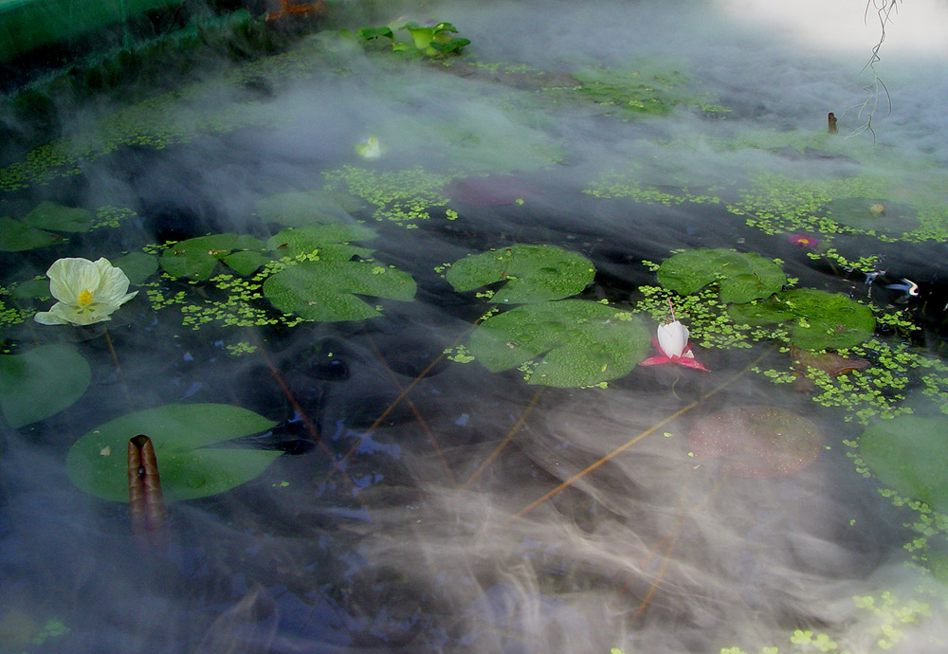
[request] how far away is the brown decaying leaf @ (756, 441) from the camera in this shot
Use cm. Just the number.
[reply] 77
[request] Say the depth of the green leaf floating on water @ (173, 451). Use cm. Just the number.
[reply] 74
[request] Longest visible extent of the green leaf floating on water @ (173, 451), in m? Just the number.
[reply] 0.16
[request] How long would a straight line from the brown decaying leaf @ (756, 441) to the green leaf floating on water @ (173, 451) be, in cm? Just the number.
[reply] 45
